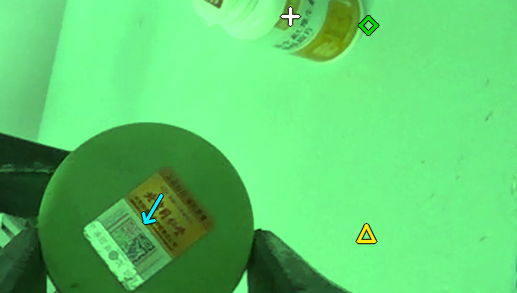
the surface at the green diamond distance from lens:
16 in
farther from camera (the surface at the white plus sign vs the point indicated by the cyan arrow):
the surface at the white plus sign
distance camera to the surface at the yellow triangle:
15 in
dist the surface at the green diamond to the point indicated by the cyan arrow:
12 in
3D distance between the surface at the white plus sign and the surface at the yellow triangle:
5 in
